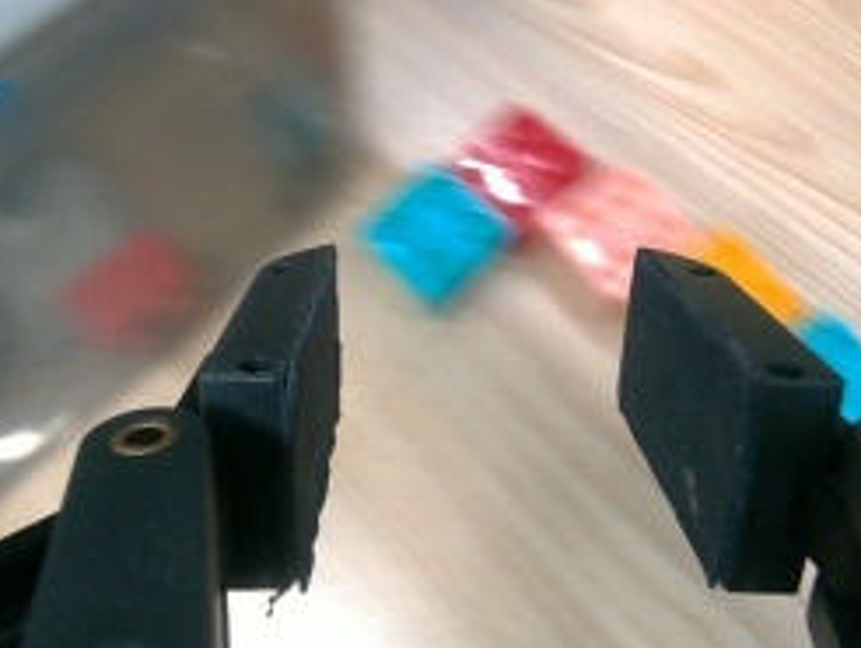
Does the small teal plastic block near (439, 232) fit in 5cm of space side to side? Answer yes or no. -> yes
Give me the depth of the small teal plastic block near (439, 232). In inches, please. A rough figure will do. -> 9in
